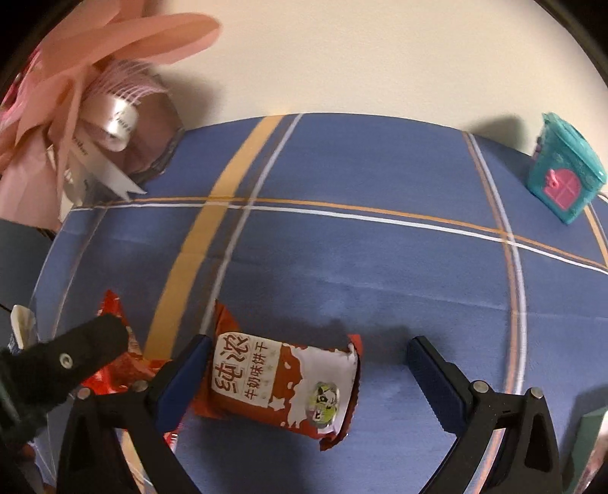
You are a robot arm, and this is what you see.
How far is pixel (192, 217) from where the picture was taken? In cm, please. Around 17.7 centimetres.
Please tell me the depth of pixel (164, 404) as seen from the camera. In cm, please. Around 5.8 centimetres.
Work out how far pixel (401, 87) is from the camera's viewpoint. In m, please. Around 0.180 metres.
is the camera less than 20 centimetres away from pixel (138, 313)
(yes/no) Yes.
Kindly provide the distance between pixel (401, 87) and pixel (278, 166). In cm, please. Around 16.4 centimetres.
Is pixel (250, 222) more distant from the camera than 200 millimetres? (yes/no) No.
